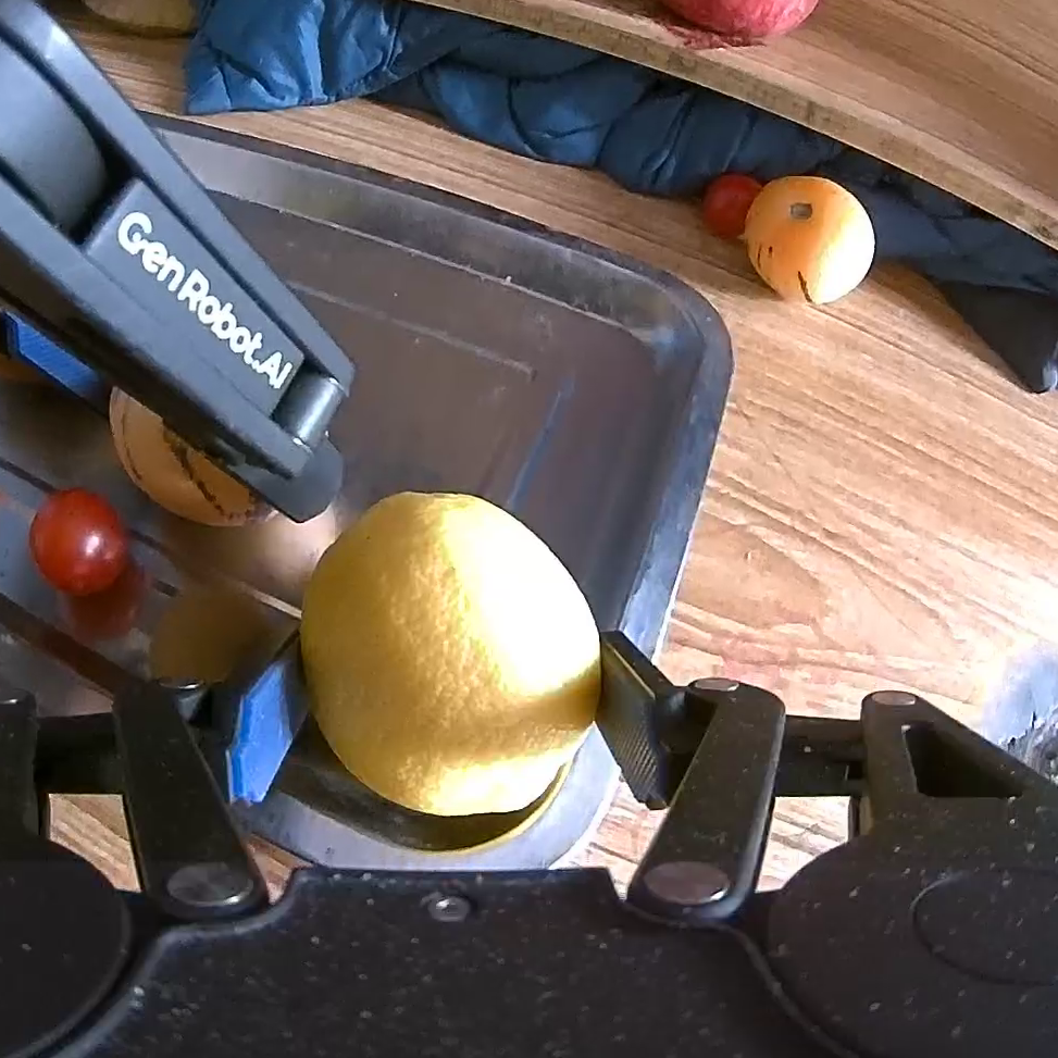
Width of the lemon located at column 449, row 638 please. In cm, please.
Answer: I'd say 4.8 cm.
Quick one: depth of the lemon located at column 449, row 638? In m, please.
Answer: Its depth is about 0.120 m.
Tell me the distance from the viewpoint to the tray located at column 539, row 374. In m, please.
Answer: Looks like 0.239 m.
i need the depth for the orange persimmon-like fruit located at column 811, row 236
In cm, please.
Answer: About 24.8 cm.
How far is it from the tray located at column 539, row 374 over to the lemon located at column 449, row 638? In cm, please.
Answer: The distance is about 13.2 cm.
